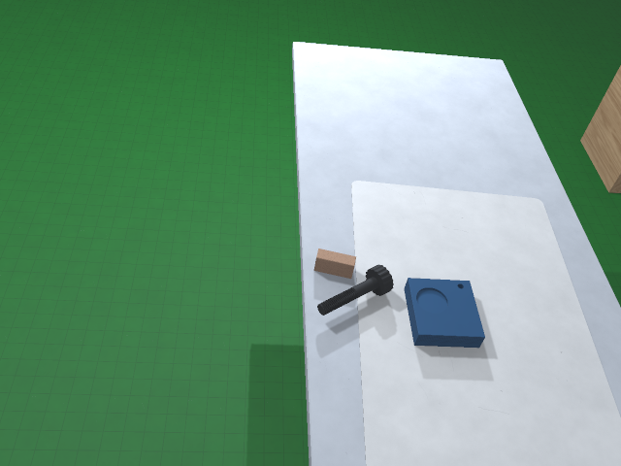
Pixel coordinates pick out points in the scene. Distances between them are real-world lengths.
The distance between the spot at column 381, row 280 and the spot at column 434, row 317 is 10.0 cm.
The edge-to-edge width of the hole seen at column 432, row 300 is 5.2 cm.
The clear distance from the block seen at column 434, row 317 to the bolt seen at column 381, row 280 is 2.6 cm.
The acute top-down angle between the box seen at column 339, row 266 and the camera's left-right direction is 11 degrees.
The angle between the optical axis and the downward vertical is 45 degrees.
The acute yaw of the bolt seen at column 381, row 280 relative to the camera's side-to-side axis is 35 degrees.
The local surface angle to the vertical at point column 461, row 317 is 90 degrees.
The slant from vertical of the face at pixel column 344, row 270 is 0 degrees.
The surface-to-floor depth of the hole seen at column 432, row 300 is 0.5 cm.
